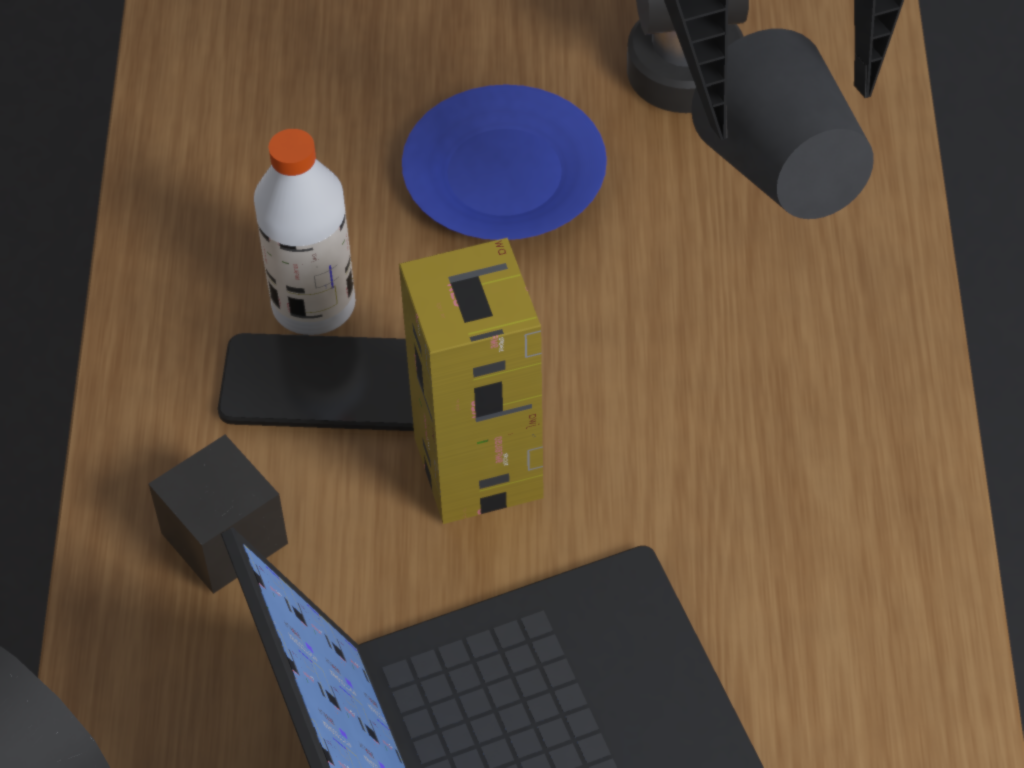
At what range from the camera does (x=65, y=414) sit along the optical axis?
2.531 m

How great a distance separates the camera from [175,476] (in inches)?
60.56

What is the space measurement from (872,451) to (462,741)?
13.98 inches

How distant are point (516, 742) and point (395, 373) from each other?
300mm

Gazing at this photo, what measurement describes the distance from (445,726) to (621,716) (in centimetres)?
11.0

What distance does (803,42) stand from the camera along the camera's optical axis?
145.0cm

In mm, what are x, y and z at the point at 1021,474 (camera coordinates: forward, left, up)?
(2464, -530, -94)

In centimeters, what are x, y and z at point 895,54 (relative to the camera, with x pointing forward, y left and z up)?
(182.6, -29.6, 25.4)

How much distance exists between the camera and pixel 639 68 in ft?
5.838

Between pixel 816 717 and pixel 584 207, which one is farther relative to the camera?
pixel 584 207

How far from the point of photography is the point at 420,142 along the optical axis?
176.4 centimetres

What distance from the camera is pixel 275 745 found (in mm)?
1492

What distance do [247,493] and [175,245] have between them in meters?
0.274

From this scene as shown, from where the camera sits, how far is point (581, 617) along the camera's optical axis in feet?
5.012

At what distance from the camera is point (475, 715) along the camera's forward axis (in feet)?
4.880

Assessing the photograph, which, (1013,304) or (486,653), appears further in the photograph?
(1013,304)

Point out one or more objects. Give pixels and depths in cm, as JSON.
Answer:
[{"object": "bottle", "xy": [304, 238], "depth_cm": 159.2}, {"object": "phone", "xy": [316, 382], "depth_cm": 164.5}]

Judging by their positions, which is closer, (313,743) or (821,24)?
(313,743)
